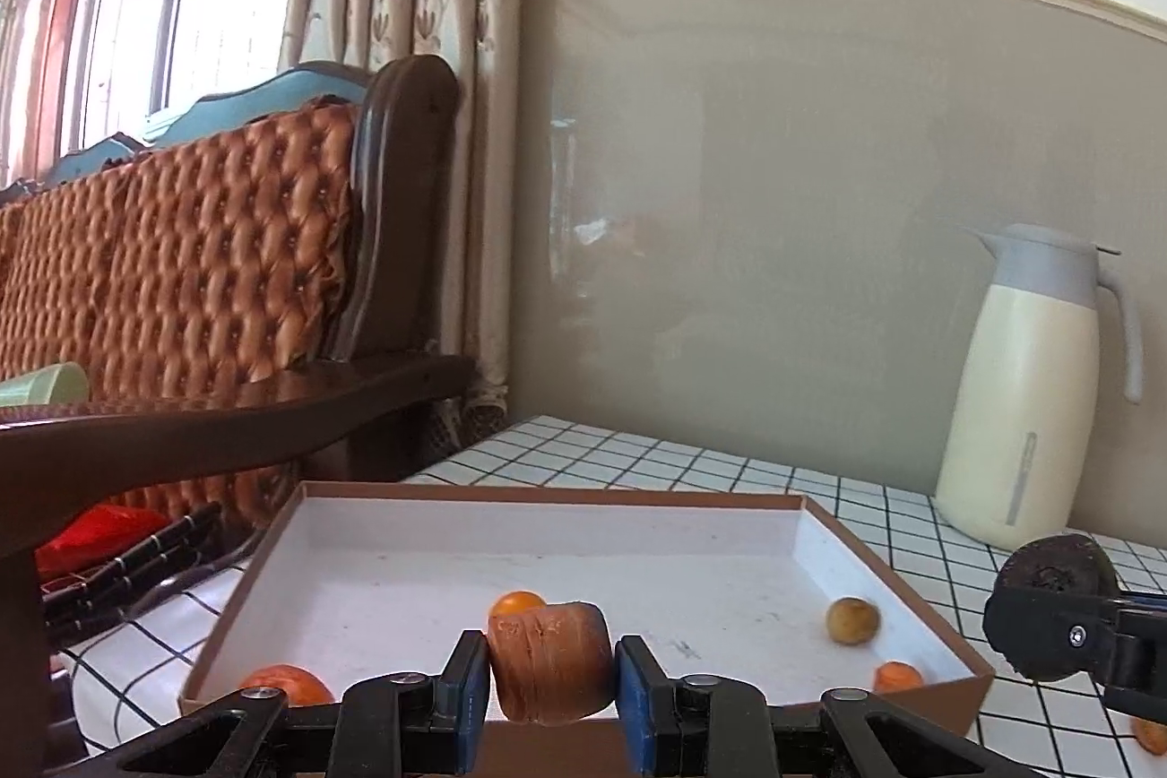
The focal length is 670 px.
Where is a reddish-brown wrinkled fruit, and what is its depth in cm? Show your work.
Position in the image: (551, 656)
Endpoints: (542, 607), (563, 724)
Size in the image = sqrt((563 - 542)**2 + (724 - 607)**2) = 119 px
True size ~ 2.6 cm
Depth = focal length * true size / size in the image = 670 * 2.6 / 119 = 14.6 cm
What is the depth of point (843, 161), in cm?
56.2
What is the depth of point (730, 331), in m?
0.664
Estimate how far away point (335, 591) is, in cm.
36.2
